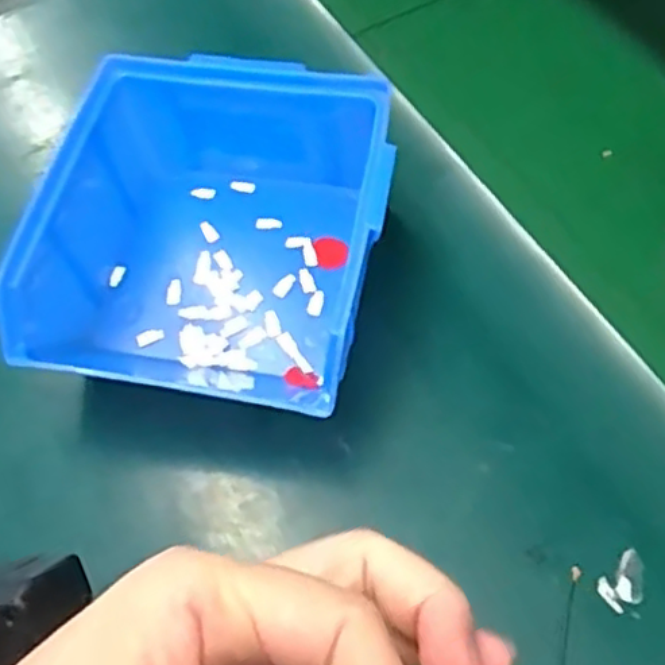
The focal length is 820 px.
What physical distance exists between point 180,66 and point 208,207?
0.066 meters

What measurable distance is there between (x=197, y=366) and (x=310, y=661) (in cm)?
16.6

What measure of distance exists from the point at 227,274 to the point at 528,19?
222mm

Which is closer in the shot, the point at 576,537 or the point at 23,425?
the point at 576,537

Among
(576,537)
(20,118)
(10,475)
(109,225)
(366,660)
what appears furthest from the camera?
(20,118)

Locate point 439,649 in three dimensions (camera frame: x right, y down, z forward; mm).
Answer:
(24, 73, 193)

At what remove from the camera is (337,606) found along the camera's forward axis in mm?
182

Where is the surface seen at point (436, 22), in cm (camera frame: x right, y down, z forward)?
(5.6, -16.8, 43.7)

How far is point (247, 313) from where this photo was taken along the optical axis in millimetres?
334

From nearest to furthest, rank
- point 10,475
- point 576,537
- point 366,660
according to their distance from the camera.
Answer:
point 366,660
point 576,537
point 10,475

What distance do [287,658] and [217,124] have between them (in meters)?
0.236

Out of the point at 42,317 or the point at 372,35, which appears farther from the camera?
the point at 372,35

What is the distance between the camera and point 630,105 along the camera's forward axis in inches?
15.31

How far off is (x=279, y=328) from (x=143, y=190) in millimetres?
97

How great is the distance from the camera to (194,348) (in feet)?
1.083

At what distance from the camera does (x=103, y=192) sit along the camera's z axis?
14.45 inches

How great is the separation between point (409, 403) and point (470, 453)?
2.9cm

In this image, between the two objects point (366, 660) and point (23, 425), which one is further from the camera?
point (23, 425)

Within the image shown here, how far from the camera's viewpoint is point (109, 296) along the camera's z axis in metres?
0.348

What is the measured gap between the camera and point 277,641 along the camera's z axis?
0.179 metres

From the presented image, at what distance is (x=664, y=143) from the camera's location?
375mm

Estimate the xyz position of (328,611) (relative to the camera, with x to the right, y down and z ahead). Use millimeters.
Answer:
(-1, 61, 182)

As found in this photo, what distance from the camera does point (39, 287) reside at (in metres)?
0.344
